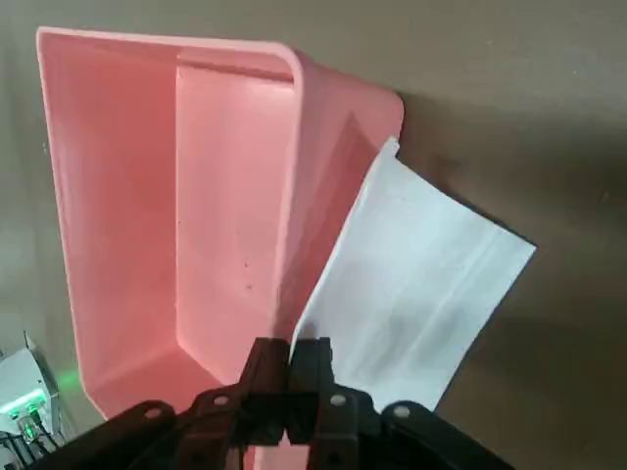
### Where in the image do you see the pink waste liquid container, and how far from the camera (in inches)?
<226, 195>, 12.5 inches

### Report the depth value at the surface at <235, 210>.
12.4 inches

